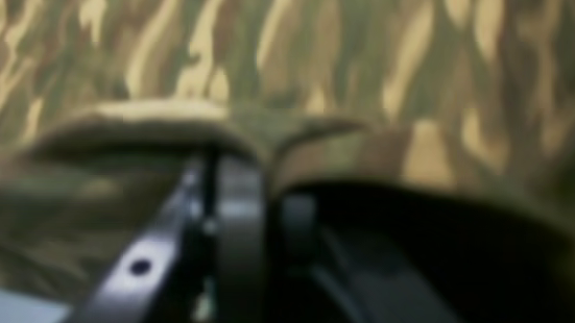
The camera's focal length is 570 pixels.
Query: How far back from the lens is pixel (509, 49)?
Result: Depth: 24.2 centimeters.
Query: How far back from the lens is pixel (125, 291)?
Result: Depth: 7.6 centimeters.
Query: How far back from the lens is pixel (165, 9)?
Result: Depth: 32.5 centimeters.
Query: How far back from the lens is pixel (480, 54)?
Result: Depth: 24.5 centimeters.
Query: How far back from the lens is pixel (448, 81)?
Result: Depth: 24.4 centimeters.
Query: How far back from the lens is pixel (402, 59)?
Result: Depth: 25.8 centimeters.
